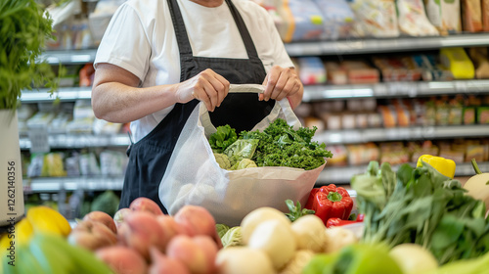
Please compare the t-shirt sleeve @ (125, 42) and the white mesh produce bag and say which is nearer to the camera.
white mesh produce bag
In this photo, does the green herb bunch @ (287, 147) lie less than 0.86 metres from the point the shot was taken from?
no
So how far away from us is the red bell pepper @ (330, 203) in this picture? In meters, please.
1.49
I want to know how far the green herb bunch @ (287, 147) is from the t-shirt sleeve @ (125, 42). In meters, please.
0.44
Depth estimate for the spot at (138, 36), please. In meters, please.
1.57
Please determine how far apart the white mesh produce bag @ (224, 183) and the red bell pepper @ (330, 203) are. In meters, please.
0.28
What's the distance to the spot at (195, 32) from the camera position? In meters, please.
1.64
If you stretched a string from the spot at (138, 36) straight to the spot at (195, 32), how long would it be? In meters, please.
0.14
